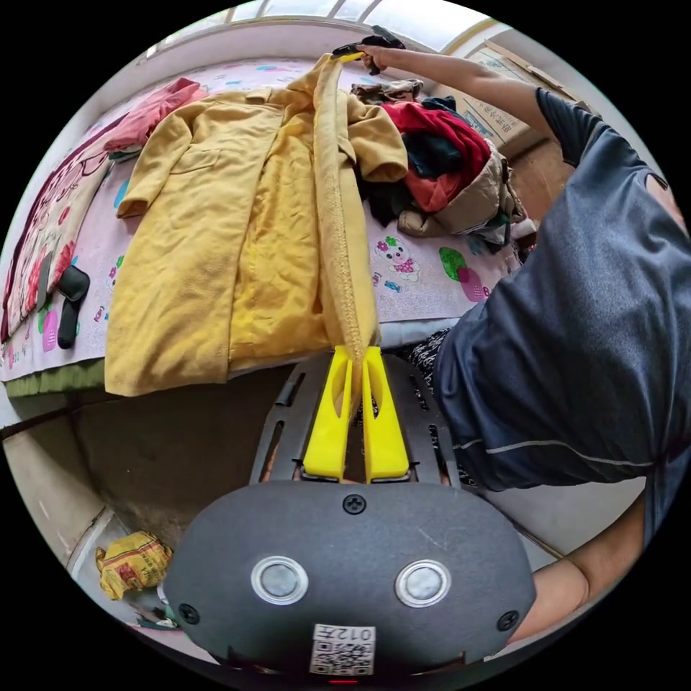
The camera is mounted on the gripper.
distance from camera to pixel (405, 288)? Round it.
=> roughly 48 centimeters
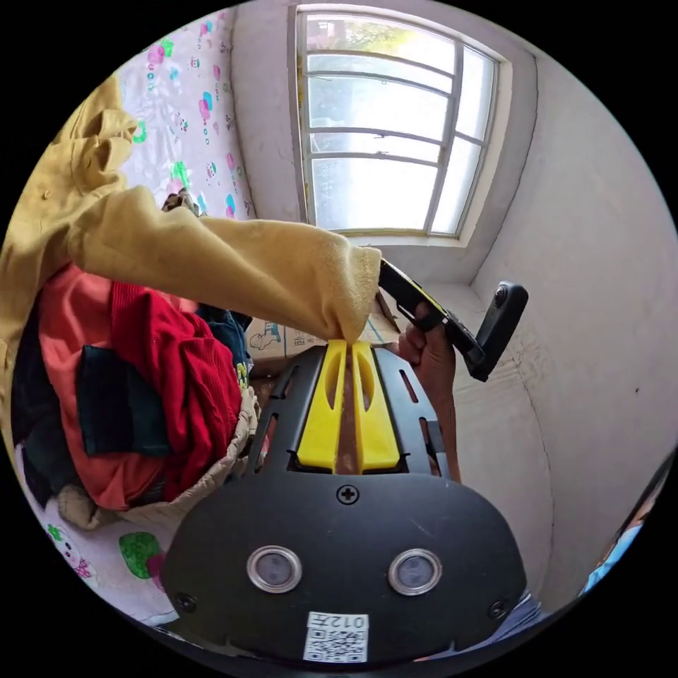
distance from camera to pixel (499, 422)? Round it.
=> roughly 138 centimeters
